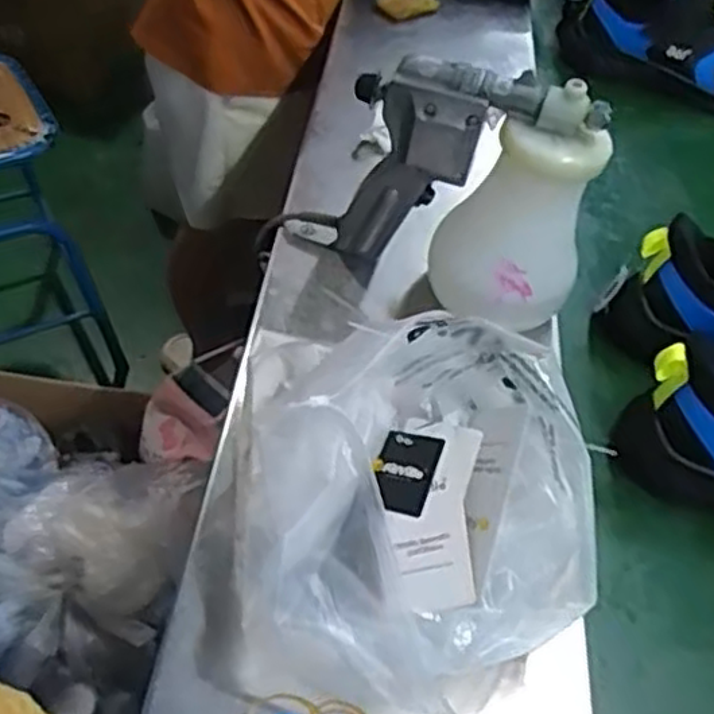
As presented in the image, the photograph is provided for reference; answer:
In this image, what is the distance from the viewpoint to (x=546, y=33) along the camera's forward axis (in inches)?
42.09

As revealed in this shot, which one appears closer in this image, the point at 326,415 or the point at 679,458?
the point at 326,415

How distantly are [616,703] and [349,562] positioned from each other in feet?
0.622

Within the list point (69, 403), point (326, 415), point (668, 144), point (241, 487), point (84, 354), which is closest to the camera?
point (326, 415)

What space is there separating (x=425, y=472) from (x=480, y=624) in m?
0.093

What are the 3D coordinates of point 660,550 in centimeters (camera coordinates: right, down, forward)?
(19.9, 12.4, 59.8)

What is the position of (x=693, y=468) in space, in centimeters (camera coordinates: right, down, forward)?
(22.4, 7.1, 60.1)

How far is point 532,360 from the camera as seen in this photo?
51.3 centimetres

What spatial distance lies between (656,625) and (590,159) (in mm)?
297

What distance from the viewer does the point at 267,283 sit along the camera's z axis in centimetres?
66.7

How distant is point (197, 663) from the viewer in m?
0.480

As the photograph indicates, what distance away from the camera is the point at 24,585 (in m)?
0.835

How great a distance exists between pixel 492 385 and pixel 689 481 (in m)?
0.191

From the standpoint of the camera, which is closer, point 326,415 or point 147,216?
point 326,415

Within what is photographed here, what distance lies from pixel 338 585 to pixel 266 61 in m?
0.699

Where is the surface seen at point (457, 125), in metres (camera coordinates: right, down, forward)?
(0.069, -0.160, 0.568)

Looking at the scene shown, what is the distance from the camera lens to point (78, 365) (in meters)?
1.414

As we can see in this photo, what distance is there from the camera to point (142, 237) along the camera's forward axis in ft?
5.447

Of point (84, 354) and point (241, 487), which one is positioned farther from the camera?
point (84, 354)

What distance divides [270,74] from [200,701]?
740 mm

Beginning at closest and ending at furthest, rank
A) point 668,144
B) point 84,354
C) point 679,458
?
point 679,458
point 668,144
point 84,354

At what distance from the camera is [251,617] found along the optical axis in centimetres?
46.5

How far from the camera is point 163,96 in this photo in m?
0.989
